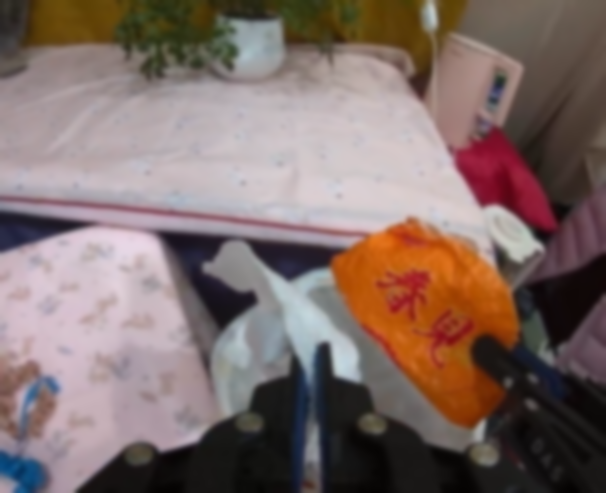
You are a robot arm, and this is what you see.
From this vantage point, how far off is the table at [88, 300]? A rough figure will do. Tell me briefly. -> The camera is 13 inches from the table at [88, 300].
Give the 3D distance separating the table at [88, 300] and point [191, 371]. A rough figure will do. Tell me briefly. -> ~6 inches
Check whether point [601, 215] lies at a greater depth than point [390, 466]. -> yes
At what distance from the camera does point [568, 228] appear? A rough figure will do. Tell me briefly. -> That's 28 inches.
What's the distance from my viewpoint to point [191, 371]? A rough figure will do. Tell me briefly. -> Roughly 12 inches.
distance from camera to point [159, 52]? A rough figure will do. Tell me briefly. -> Estimated at 21 inches.
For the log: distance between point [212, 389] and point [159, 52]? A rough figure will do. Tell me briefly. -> Straight line: 22 inches.
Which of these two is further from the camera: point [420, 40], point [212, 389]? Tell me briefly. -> Farther: point [420, 40]
